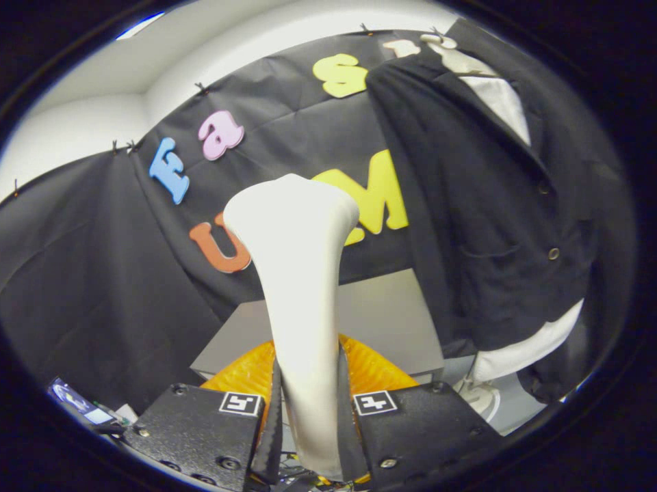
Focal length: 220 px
Which is farther from the spot the photo was taken from, the grey tabletop @ (382,320) or point (134,231)?
Point (134,231).
How far are the grey tabletop @ (382,320) and point (460,236) from each other? (in cm)
23.7 centimetres.
Which one is farther, camera-wise: point (293,293) or point (284,167)?
Point (284,167).
From the camera, how far is point (263,376)? (in cm)
8.2 centimetres.
Compare the depth of point (207,170) and point (460,236); which is closer to the camera?
Point (460,236).
Calculate the distance from point (415,175) to point (207,170). (in cm)
81.6 centimetres.
What's the distance to point (415,175) from the camera position? (in cm)
31.2 centimetres.
